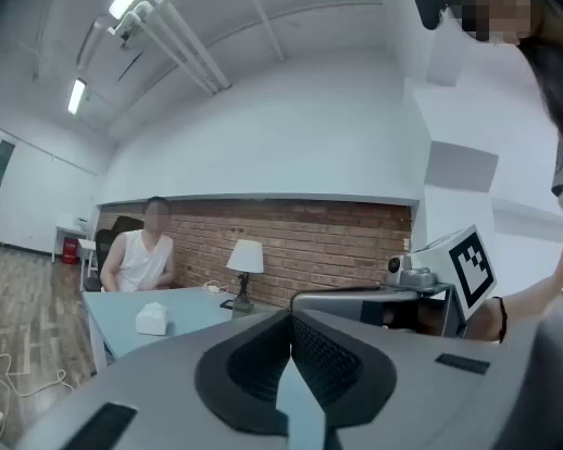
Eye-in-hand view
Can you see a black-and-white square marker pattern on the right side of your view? Yes, you can.
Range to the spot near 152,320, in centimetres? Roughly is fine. ~38 cm
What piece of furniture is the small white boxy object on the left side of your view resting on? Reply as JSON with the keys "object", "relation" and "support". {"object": "small white boxy object", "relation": "on", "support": "table"}
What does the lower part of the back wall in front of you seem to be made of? It seems to be made of reddish-brown brick.
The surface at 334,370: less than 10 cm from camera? yes
